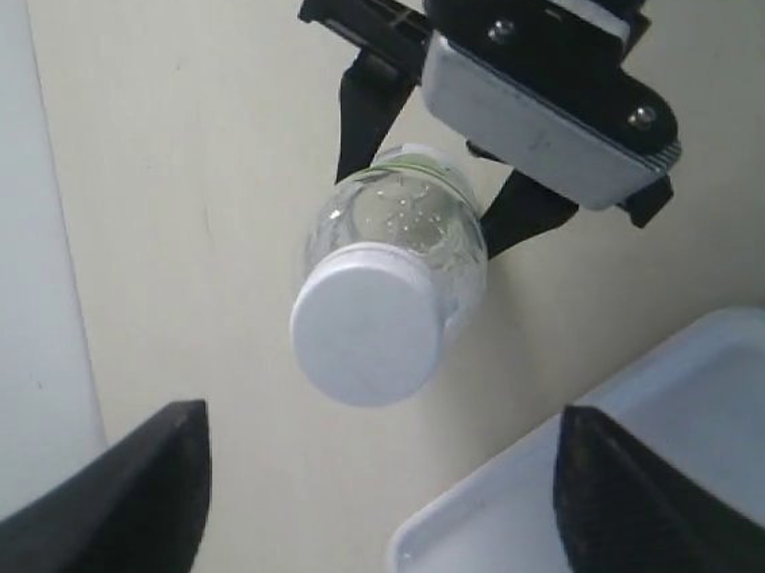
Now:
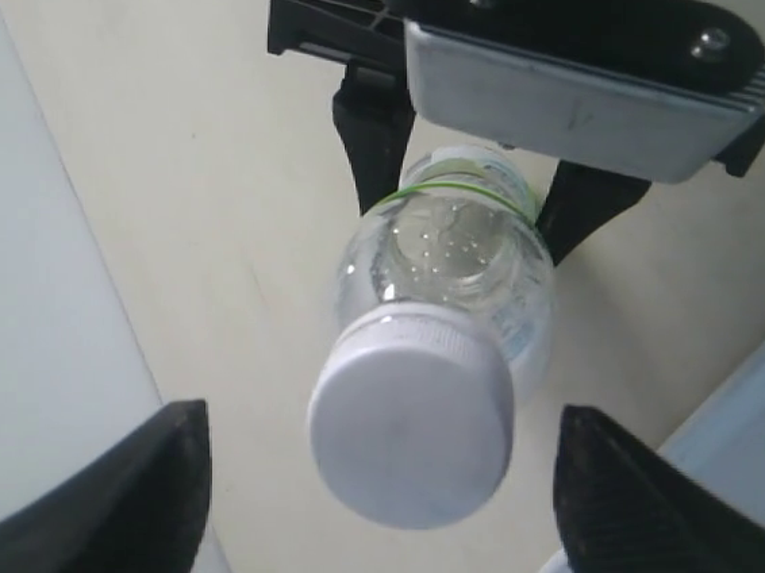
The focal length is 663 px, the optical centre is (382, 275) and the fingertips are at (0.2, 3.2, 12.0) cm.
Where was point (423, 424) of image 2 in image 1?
[382, 326]
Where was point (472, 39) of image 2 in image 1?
[482, 62]
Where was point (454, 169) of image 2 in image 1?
[422, 163]
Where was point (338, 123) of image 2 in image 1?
[342, 94]
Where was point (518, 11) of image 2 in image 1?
[518, 52]
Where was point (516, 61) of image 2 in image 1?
[509, 88]
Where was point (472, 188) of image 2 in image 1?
[439, 177]
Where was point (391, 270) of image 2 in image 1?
[368, 222]
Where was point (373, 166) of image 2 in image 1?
[360, 140]
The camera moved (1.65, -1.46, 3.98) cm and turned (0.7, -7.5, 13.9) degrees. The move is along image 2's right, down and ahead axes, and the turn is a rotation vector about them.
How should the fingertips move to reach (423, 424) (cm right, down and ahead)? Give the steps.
Same point in image 1: (382, 326)
Lens distortion: small
Without the rotation = (382, 326) rotated by (-0.7, 7.5, -13.9) degrees = (482, 323)
Disparity in y = 323 − 424 = -101 px
Pixels from centre = 323 − 275 = 48 px
Depth = (focal length × move down − pixels from centre × move ahead) / disparity = (663 × (-1.46) − 48 × 3.98) / (-101) = (-967.98 − 191.04) / (-101) = -1159.02 / (-101) = 11.5 cm
Right of the camera = (x − centre x) × depth / focal length = (423 − 382) × 11.5 / 663 = 0.7 cm
Down from the camera = (y − centre y) × depth / focal length = (424 − 275) × 11.5 / 663 = 2.6 cm
Offset = (right, down, depth) − fingertips = (0.7, 2.6, 11.5) − (0.2, 3.2, 12.0) = (0.5, -0.6, -0.5) cm
Between the fingers? yes
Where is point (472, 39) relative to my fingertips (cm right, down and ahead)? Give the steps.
Same point in image 1: (482, 62)
Lens distortion: small
Without the rotation = (482, 62) rotated by (-0.7, 7.5, -13.9) degrees = (517, 37)
Disparity in x = 517 − 472 = 45 px
Pixels from centre = 517 − 382 = 135 px
Depth = (focal length × move right − pixels from centre × move ahead) / disparity = (663 × 1.65 − 135 × 3.98) / 45 = (1093.95 − 537.3) / 45 = 556.65 / 45 = 12.4 cm
Right of the camera = (x − centre x) × depth / focal length = (472 − 382) × 12.4 / 663 = 1.7 cm
Down from the camera = (y − centre y) × depth / focal length = (39 − 275) × 12.4 / 663 = -4.4 cm
Offset = (right, down, depth) − fingertips = (1.7, -4.4, 12.4) − (0.2, 3.2, 12.0) = (1.5, -7.6, 0.4) cm
Between the fingers? no
